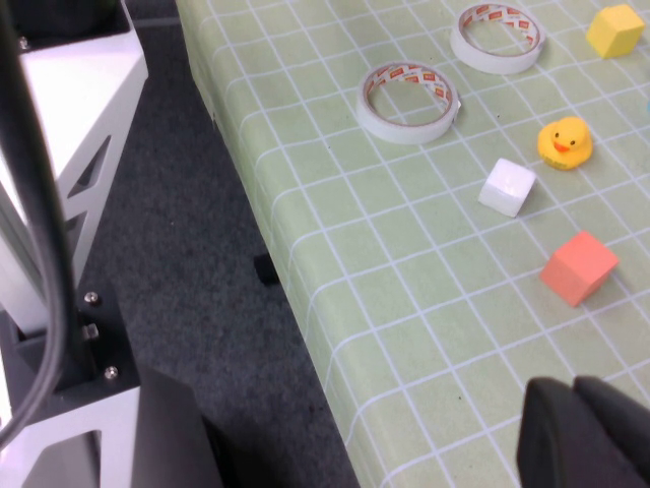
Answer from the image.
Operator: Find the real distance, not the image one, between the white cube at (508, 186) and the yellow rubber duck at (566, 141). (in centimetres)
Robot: I'd say 7.2 centimetres.
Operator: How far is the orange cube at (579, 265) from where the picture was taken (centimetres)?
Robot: 45.9 centimetres.
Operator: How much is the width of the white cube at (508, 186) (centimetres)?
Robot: About 3.4 centimetres across.
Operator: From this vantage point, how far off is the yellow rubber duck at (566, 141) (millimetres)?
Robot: Approximately 529 millimetres.
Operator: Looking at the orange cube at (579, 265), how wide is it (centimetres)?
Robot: 5.1 centimetres wide.
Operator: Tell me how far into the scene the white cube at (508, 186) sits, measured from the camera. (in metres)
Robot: Estimated at 0.507 metres.
